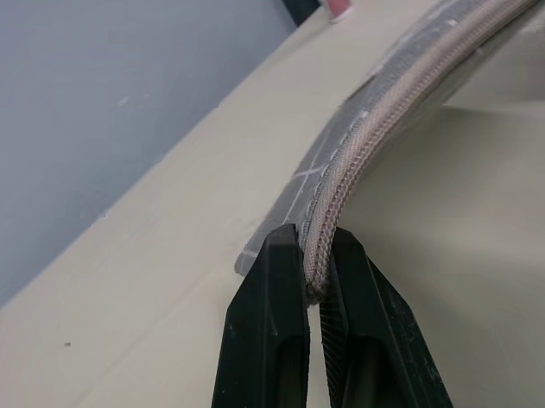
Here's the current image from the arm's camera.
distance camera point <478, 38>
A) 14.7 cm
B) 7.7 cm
B
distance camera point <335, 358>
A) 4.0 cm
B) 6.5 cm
B
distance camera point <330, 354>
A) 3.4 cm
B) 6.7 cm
B
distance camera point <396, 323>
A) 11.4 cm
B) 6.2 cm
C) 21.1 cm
B
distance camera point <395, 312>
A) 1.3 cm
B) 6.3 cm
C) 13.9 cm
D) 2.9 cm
B
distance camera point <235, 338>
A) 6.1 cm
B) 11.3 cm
A
